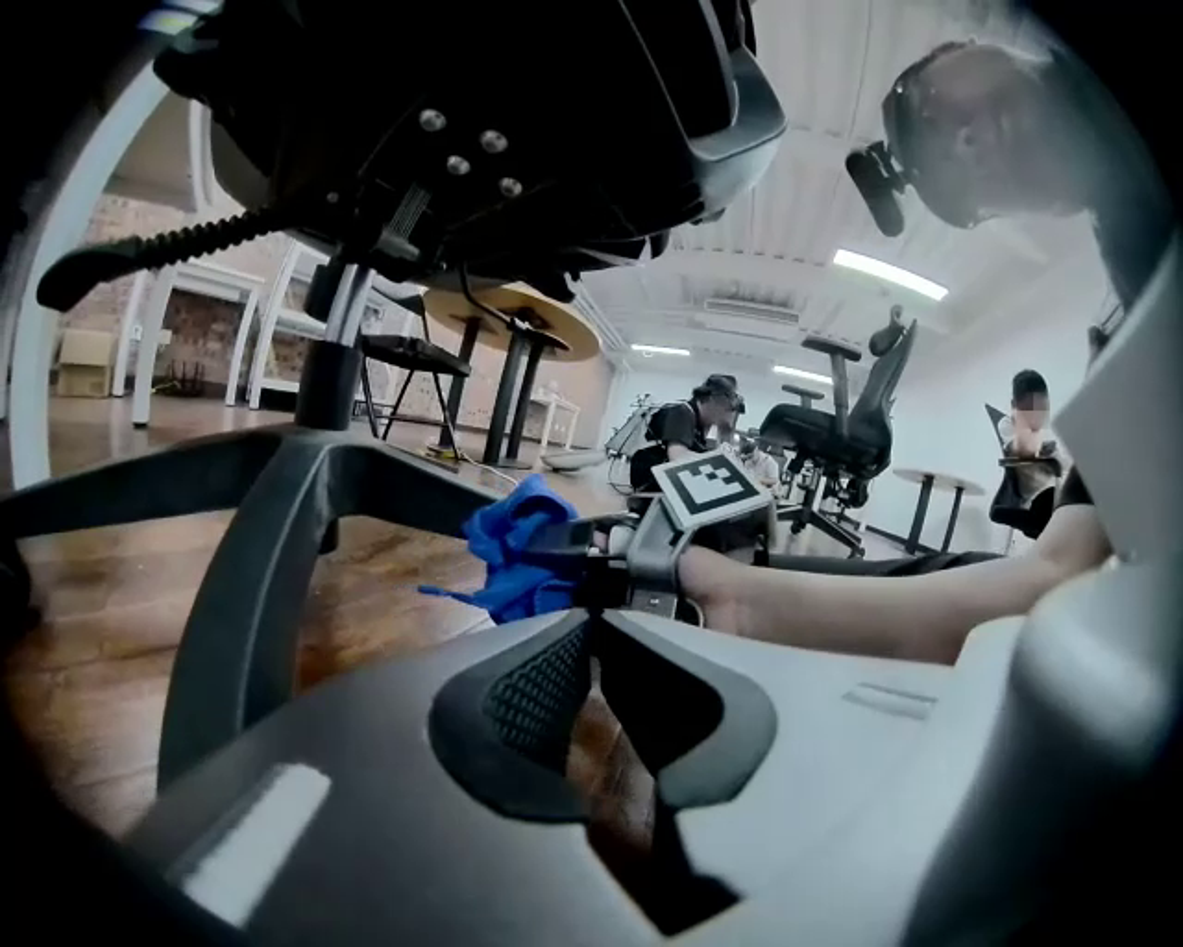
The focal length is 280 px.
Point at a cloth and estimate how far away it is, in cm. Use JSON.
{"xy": [512, 561], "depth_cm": 21.0}
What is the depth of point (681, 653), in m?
0.068
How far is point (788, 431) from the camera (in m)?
1.033
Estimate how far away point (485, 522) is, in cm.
21.9
